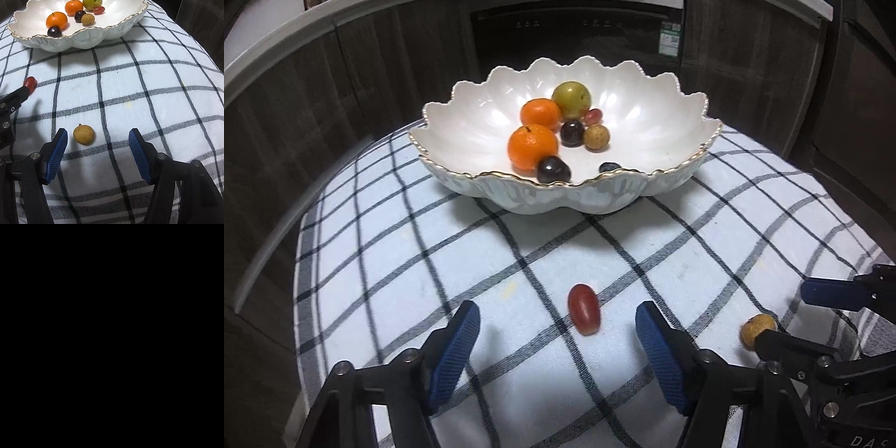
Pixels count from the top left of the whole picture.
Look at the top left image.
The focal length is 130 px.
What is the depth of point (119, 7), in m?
0.254
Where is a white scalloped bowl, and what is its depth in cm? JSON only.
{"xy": [123, 26], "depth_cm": 15.5}
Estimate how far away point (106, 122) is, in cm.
14.9
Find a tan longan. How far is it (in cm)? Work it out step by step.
Position in the image: (84, 134)
Endpoints: (73, 132), (95, 137)
Apparent span = sqrt((95 - 73)^2 + (137 - 132)^2) = 23 px
True span: about 2.4 cm
Distance = focal length * true span / apparent span = 130 * 2.4 / 23 = 13.6 cm
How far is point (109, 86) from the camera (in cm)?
17.2
